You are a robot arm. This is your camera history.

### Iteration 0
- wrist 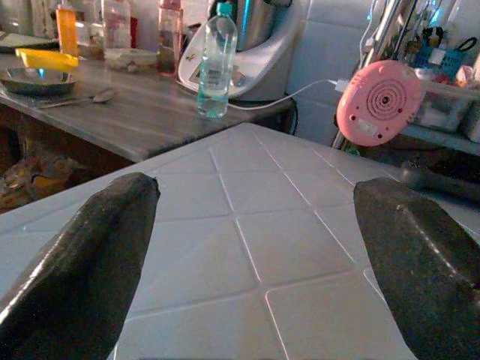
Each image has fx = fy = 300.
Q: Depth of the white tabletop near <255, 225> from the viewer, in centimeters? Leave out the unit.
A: 32.4
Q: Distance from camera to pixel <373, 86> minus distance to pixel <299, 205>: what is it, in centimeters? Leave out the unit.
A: 13.4
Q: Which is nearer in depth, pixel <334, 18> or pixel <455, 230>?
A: pixel <455, 230>

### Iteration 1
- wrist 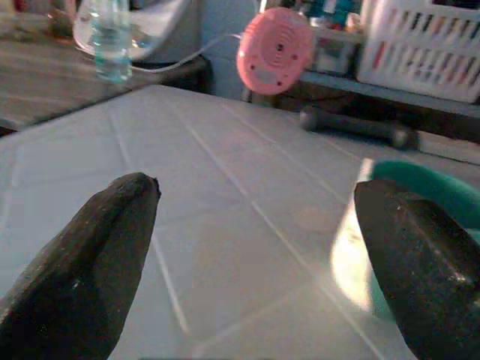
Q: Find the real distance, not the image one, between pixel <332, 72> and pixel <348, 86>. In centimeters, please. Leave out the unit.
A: 4.6
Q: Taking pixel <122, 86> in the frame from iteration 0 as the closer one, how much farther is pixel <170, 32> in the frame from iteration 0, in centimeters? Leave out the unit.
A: 18.4
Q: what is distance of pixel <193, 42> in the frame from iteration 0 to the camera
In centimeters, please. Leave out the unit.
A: 87.8
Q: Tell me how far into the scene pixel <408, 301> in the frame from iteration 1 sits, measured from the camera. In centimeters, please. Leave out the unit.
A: 7.1
